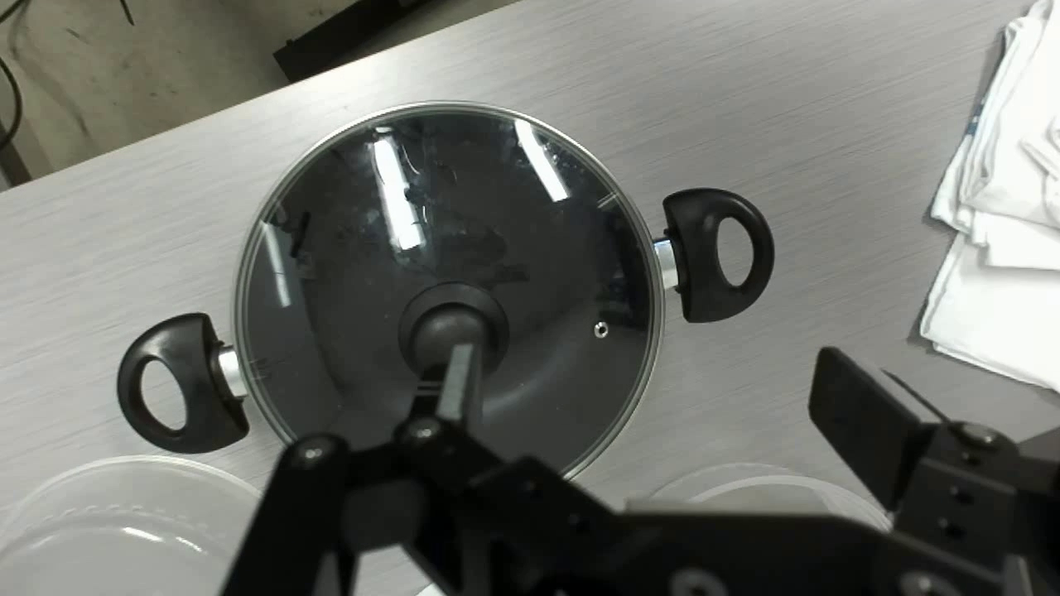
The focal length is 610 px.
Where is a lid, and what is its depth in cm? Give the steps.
Location: (447, 204)
Edges: (244, 257), (658, 303)
Apparent size = sqrt((658 - 244)^2 + (303 - 257)^2) = 417 px
True size ≈ 24.5 cm
Distance from the camera = focal length * true size / apparent size = 610 * 24.5 / 417 = 35.8 cm
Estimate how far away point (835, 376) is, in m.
0.15
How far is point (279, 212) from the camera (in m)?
0.35
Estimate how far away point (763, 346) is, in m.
0.49
